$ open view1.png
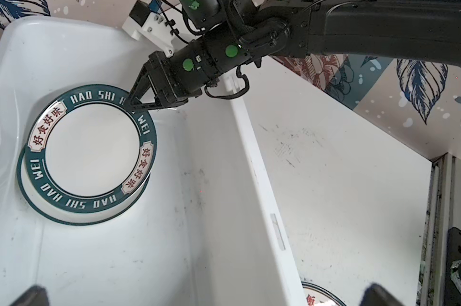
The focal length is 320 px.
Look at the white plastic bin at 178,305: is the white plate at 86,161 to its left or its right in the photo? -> left
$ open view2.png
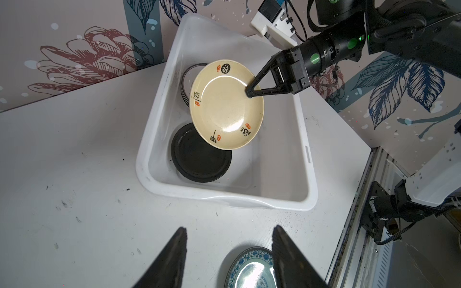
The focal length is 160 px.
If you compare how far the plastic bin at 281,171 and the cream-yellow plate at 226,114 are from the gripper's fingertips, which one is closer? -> the cream-yellow plate
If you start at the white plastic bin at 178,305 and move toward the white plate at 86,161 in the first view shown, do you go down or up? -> up
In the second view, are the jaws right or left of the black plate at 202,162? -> right
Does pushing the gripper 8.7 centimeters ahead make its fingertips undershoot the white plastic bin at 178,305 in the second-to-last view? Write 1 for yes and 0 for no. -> 1
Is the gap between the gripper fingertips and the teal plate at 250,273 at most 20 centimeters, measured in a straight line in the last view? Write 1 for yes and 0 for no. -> 0
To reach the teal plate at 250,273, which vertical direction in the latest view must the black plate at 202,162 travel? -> down
